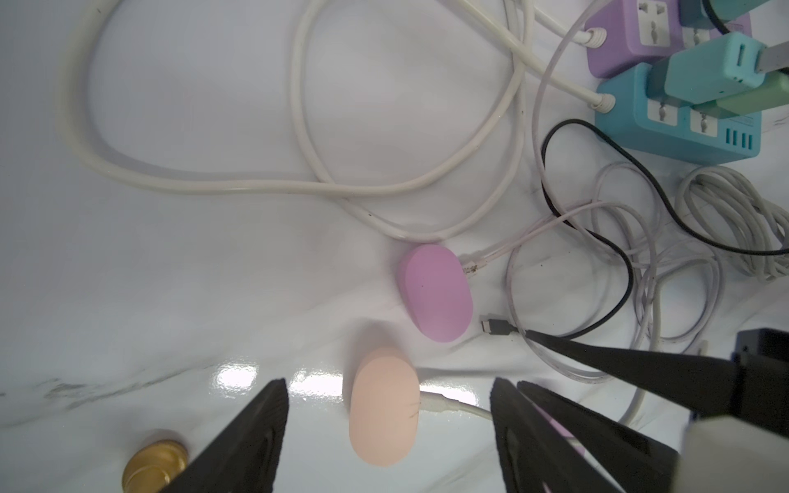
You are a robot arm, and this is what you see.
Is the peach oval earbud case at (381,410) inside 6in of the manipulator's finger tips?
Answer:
yes
